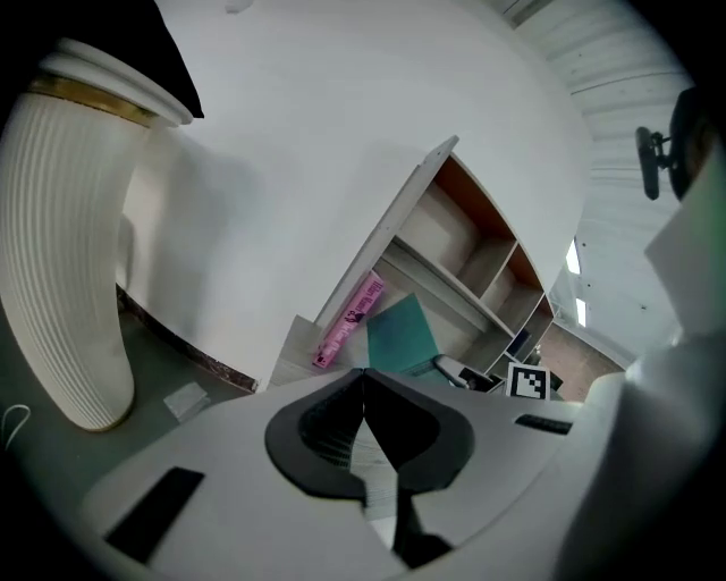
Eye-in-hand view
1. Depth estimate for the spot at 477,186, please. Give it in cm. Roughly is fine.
about 31 cm
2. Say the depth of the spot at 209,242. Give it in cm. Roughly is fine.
about 38 cm
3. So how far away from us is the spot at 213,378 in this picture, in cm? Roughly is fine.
about 50 cm
